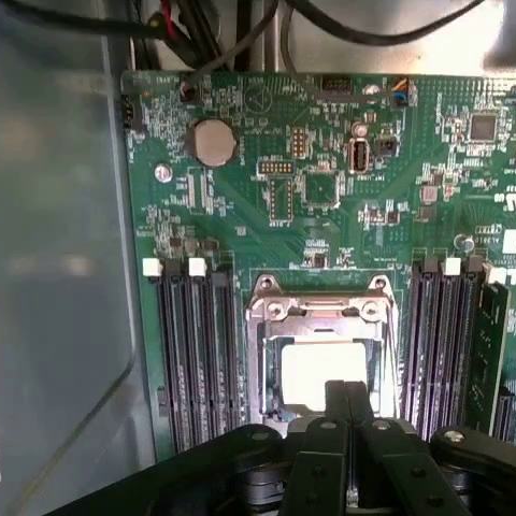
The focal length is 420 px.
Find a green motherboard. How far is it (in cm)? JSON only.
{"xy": [326, 195], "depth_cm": 19.9}
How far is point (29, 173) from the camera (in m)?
0.129
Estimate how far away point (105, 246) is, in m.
0.181
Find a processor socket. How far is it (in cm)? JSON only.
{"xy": [317, 312], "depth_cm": 20.7}
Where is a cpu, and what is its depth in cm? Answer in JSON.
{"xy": [303, 371], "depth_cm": 21.2}
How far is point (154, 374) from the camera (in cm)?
22.0
